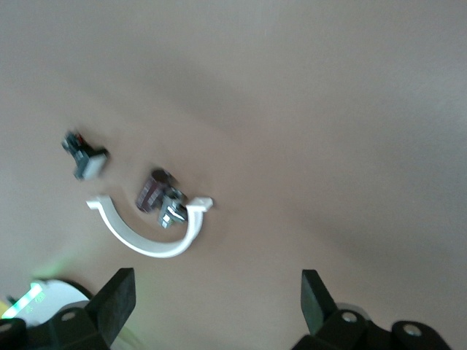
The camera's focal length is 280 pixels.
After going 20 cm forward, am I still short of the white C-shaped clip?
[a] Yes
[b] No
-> [a]
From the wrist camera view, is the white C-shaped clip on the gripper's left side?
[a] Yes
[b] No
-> [a]
